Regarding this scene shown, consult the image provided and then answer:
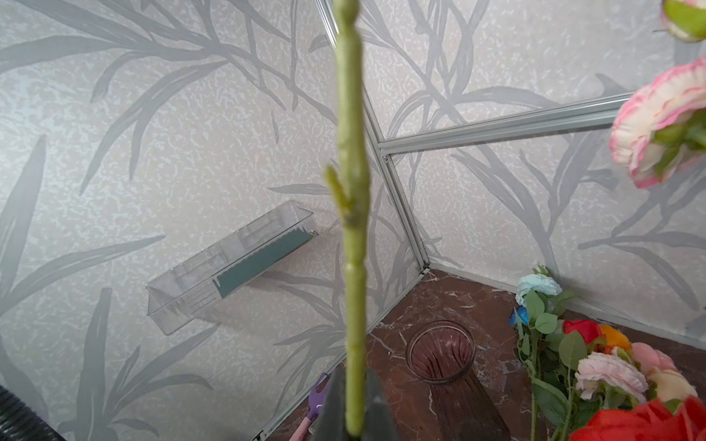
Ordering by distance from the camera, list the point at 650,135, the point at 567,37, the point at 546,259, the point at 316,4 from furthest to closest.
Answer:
the point at 316,4 → the point at 546,259 → the point at 567,37 → the point at 650,135

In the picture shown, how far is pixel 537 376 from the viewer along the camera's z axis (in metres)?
0.485

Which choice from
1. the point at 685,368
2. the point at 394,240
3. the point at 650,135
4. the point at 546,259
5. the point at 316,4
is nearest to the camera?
the point at 650,135

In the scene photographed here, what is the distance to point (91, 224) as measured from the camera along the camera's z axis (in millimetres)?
544

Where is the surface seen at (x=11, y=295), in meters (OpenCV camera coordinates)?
(-0.591, 0.121, 0.498)

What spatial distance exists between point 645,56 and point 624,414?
0.426 metres

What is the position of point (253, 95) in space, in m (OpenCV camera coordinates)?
(-0.233, -0.274, 0.672)

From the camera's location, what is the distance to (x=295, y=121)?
0.731 m

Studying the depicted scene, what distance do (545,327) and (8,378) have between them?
94.0 centimetres

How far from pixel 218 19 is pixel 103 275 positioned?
547 millimetres

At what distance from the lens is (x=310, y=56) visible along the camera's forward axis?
2.410ft

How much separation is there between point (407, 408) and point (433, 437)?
7.4 cm

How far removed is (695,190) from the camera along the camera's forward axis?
406mm

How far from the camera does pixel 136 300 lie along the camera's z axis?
1.954 ft

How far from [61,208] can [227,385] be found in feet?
1.613

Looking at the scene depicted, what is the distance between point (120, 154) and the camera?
1.823 feet

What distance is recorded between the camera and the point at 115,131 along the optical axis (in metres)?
0.548

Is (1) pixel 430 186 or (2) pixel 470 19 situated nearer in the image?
(2) pixel 470 19

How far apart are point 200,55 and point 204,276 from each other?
0.448 m

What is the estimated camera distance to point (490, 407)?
1.431 feet

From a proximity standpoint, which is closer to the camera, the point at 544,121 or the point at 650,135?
the point at 650,135

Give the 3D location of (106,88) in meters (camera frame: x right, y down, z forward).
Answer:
(-0.459, -0.232, 0.534)

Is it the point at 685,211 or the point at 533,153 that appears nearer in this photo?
the point at 685,211
